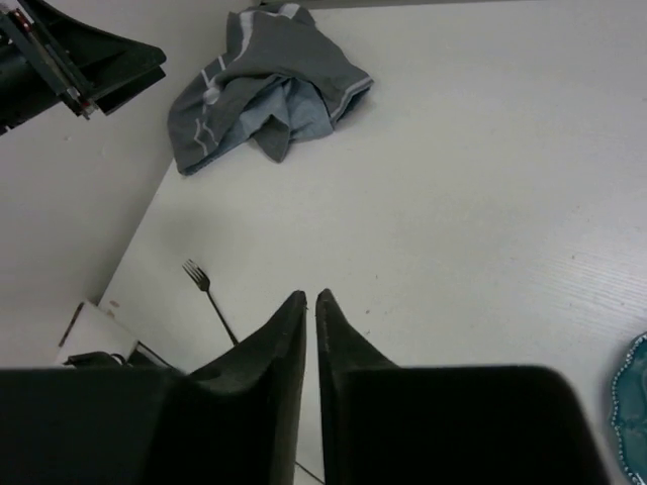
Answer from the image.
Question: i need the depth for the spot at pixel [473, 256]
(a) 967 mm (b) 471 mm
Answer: b

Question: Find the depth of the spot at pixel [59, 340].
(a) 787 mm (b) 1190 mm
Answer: a

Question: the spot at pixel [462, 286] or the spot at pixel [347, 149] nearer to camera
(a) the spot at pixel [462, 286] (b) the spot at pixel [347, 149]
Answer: a

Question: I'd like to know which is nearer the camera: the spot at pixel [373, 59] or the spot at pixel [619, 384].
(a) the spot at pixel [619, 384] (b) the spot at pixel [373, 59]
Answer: a

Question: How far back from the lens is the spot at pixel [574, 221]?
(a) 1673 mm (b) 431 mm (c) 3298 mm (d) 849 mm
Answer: b

